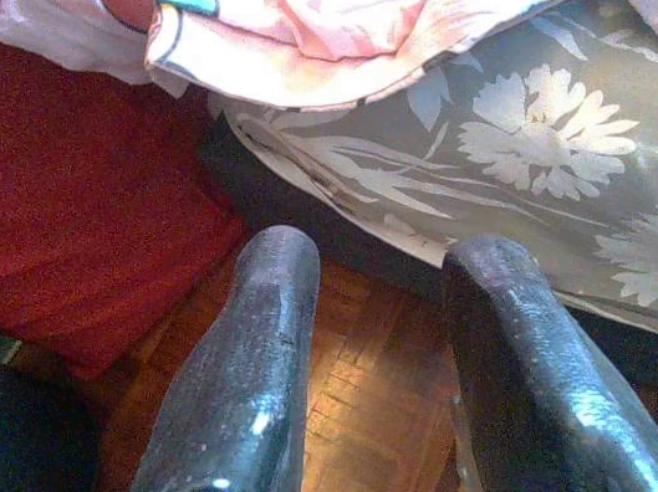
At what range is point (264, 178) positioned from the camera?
54.1cm

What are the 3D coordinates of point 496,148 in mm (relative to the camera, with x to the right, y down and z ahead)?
(113, -66, 332)

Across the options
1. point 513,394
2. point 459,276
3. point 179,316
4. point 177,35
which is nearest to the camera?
point 513,394

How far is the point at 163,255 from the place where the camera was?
675mm

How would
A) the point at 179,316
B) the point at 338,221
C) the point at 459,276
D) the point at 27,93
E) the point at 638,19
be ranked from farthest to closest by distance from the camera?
the point at 179,316, the point at 338,221, the point at 27,93, the point at 638,19, the point at 459,276

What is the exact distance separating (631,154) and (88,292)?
23.04 inches

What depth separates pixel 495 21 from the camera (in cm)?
26.0

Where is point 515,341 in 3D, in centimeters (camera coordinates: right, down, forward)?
(2.5, 1.3, 6.6)

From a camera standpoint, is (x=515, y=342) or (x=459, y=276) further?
(x=459, y=276)

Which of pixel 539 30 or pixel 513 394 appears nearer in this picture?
pixel 513 394

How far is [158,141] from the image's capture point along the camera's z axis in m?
0.593

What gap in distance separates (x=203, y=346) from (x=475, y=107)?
29.8 cm

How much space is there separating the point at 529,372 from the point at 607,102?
0.290m

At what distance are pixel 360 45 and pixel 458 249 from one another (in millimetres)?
263

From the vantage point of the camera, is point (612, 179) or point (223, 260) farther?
point (223, 260)

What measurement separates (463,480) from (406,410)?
102 mm

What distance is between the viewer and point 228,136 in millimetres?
550

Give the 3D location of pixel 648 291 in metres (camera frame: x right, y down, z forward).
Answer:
(0.249, 0.035, 0.380)

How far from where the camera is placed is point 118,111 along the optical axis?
0.533 meters

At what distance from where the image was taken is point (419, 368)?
2.140 feet

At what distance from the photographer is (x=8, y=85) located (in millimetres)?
435

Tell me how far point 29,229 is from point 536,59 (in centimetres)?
49.3

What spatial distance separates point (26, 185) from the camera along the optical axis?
1.610ft
